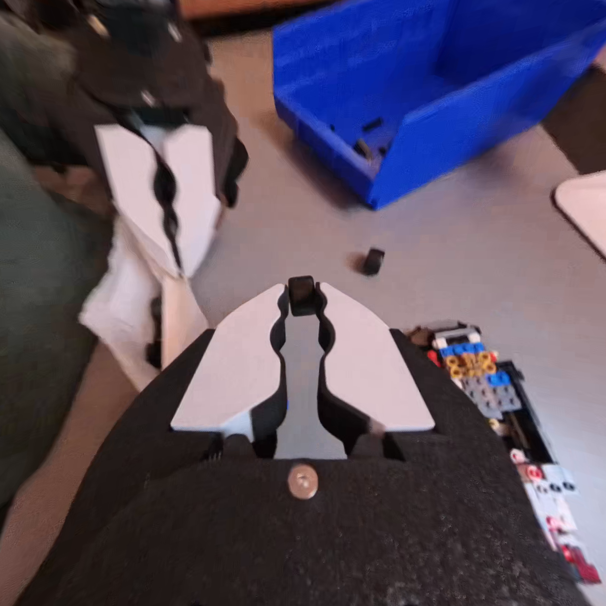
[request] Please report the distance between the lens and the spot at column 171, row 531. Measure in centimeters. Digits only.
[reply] 4.3
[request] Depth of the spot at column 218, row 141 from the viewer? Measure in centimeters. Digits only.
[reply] 16.1
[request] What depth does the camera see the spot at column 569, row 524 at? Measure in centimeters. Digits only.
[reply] 15.0
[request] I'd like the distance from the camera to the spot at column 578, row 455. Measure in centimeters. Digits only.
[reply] 18.2
